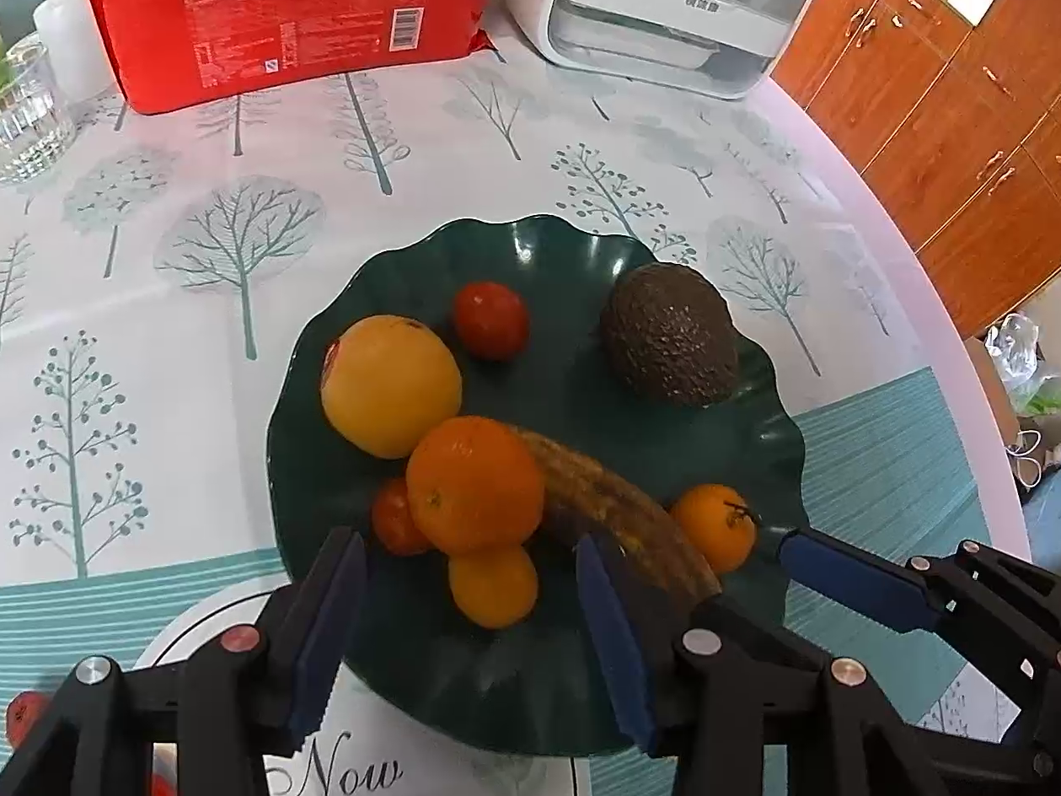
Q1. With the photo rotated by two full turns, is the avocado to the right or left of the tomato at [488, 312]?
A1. Right

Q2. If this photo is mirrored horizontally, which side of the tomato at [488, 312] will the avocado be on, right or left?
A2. Left

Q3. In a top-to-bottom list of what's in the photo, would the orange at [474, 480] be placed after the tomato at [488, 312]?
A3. Yes

